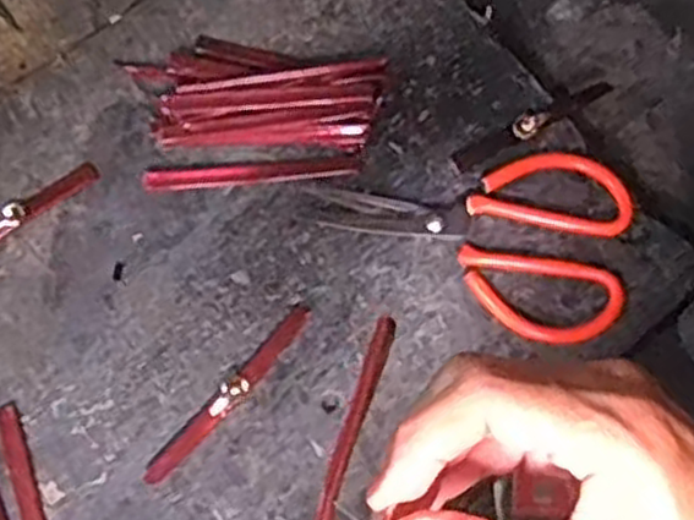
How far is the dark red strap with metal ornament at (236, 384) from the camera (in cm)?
60.4
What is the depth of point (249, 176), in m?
0.645
